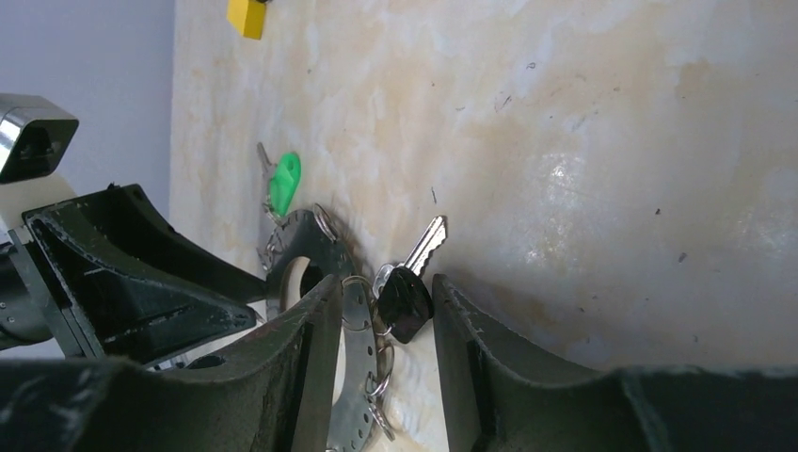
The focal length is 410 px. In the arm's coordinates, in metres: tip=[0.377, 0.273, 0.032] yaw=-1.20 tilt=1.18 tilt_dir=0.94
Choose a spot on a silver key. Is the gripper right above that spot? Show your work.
Silver key: at (433, 237)
Where the gripper would land: (408, 283)
Offset right in the image ≈ 0.007 m
Offset up in the image ≈ 0.018 m
Image right, in the arm's axes = (cos(yaw), sin(yaw)) = (cos(-1.20), sin(-1.20)) = (0.362, -0.932)
Image up, in the arm's axes = (-sin(yaw), cos(yaw)) = (0.932, 0.362)
Move = offset right × image right + offset up × image up = 0.007 × (0.362, -0.932) + 0.018 × (0.932, 0.362) = (0.019, 0.000) m
Goal = tip + move = (0.377, 0.273) + (0.019, 0.000) = (0.396, 0.273) m
Length of the move = √(0.019² + 0.000²) = 0.019 m
Lined up (within 0.02 m)? 0.019 < 0.02, so yes
